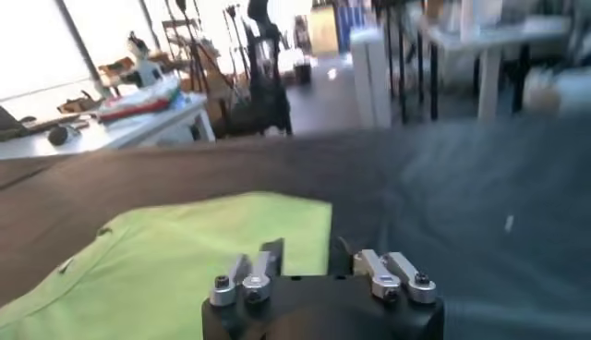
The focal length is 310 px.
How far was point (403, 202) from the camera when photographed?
0.907 feet

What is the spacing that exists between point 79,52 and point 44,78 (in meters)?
0.58

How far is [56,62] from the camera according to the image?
3.47m

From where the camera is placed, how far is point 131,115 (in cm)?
103.7

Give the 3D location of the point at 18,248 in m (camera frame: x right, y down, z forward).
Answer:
(-0.393, 0.103, 0.426)

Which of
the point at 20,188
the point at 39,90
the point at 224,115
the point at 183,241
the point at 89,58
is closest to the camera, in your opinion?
the point at 183,241

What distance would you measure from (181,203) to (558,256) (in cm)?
37.8

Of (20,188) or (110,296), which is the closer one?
(110,296)

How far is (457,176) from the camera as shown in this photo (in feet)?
0.93

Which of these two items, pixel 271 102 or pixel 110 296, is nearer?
pixel 110 296

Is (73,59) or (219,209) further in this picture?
(73,59)

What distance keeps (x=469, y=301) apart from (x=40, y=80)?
14.509 feet

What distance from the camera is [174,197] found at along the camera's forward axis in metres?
0.42

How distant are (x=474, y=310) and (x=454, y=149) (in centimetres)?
18.7

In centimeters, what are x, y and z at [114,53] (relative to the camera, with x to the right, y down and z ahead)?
(-251.5, -168.2, 416.1)

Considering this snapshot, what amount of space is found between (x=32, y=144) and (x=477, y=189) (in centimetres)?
140.0

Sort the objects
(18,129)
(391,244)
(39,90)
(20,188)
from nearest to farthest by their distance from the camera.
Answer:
1. (391,244)
2. (20,188)
3. (18,129)
4. (39,90)

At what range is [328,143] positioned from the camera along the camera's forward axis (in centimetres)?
41.5

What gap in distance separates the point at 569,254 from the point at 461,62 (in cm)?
297.8

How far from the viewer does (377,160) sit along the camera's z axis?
34.5 cm

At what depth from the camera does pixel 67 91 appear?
11.637ft

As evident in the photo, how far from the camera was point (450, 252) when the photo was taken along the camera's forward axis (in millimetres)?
219

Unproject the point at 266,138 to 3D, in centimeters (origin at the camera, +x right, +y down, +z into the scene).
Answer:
(-5.0, -6.0, 49.4)
